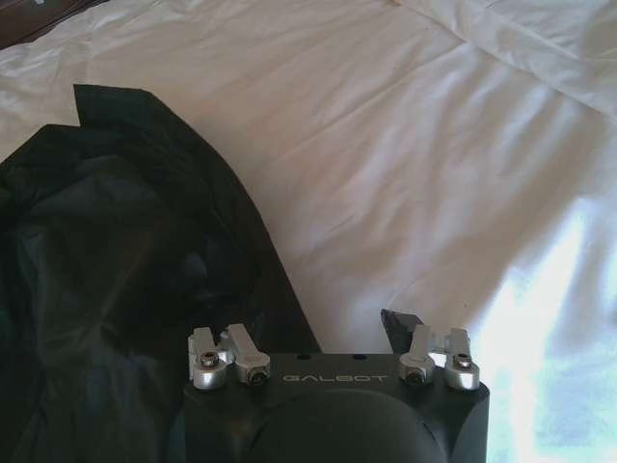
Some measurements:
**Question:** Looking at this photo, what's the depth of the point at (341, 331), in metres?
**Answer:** The camera is 0.261 metres from the point at (341, 331).

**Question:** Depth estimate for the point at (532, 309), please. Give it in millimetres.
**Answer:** About 222 millimetres from the camera.

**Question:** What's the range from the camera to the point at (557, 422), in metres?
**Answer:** About 0.197 metres from the camera.

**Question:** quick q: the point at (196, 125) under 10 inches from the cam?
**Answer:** no

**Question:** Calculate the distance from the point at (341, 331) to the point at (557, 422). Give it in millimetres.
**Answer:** I'd say 129 millimetres.

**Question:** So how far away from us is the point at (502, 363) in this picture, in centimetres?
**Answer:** 21.4 centimetres from the camera.

